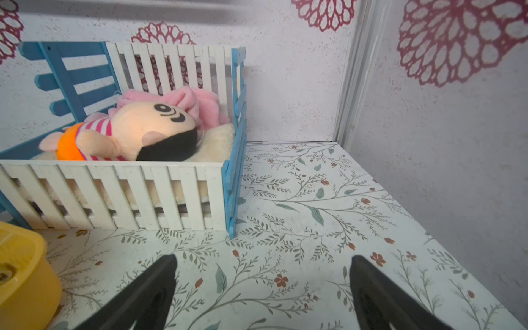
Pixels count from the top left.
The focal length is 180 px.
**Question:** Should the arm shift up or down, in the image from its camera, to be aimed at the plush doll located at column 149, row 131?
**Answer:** up

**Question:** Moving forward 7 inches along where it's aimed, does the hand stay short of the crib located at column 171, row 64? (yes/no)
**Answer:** Yes

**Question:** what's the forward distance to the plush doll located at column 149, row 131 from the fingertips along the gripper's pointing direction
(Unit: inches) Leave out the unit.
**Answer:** 6.3

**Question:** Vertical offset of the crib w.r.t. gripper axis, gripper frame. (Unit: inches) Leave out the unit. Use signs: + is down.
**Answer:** -3.3

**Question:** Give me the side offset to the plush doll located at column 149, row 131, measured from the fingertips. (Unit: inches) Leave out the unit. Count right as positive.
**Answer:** -5.6

